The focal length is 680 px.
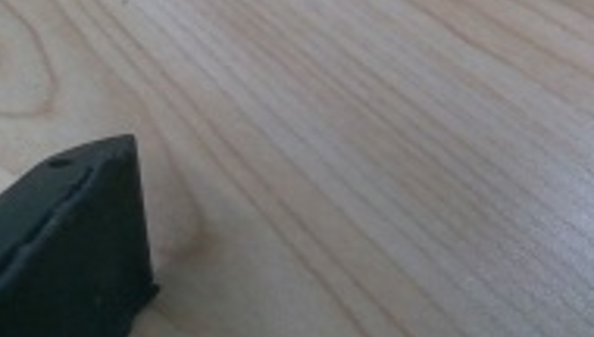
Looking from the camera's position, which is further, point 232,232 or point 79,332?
point 232,232

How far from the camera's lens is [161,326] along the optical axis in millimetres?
101

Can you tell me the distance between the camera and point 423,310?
0.098m

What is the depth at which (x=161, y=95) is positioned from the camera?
117 millimetres

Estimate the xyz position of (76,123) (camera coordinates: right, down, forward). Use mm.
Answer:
(-36, -8, 117)

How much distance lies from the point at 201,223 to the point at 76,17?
0.155 ft

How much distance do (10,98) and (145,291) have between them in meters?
0.043

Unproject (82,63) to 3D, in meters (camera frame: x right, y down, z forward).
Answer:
(-0.036, -0.018, 0.121)

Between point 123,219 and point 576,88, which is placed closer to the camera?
point 123,219

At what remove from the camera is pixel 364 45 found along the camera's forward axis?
117 mm

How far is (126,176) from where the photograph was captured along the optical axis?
0.270 ft

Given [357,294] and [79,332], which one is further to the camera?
[357,294]

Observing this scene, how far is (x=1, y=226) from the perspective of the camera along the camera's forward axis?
0.218ft

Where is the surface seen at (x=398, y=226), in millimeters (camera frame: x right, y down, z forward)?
(16, 9, 103)

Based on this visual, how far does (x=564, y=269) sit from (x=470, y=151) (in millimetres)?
23

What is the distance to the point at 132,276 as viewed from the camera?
0.295 ft

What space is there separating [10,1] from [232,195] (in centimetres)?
5.8

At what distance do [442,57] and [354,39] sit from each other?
16 millimetres

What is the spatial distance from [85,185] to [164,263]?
0.109 feet

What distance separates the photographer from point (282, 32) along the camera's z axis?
120 millimetres

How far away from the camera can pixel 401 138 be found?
10.9cm
